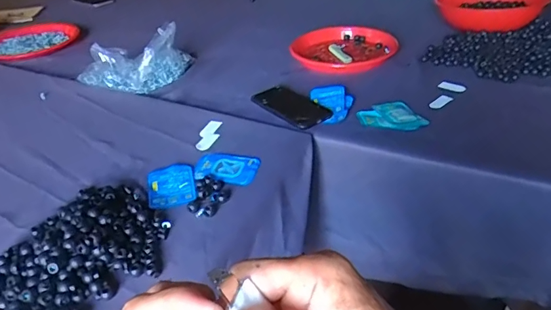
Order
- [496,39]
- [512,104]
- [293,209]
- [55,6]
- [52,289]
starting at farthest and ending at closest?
[55,6] > [496,39] > [512,104] > [293,209] > [52,289]

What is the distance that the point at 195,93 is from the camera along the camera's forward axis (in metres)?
0.929

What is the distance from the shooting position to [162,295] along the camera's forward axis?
0.676ft

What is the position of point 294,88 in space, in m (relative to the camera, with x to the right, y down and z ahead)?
(0.040, -0.136, 0.926)

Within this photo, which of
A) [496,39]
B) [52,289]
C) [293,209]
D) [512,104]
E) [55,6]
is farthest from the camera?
[55,6]

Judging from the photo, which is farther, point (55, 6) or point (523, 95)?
point (55, 6)

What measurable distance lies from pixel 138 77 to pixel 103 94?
0.079 meters

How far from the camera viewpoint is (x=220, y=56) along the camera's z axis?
3.521 feet

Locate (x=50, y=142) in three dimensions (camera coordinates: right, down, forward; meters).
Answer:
(-0.393, -0.022, 0.782)

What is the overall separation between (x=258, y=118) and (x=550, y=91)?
1.744 feet

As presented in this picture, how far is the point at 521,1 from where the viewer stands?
1048mm

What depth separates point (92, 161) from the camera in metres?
0.721

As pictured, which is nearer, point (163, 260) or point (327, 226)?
point (163, 260)

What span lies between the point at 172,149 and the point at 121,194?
5.52 inches

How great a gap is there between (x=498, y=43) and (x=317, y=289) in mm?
976

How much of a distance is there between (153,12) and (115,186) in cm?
107.6

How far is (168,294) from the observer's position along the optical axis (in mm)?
206

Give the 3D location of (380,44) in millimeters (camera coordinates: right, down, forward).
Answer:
(246, -258, 1050)

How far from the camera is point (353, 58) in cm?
100.7

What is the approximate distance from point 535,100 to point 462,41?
26.4 cm

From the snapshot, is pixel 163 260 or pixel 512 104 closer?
pixel 163 260

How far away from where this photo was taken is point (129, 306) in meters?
0.207

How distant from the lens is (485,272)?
0.740 metres
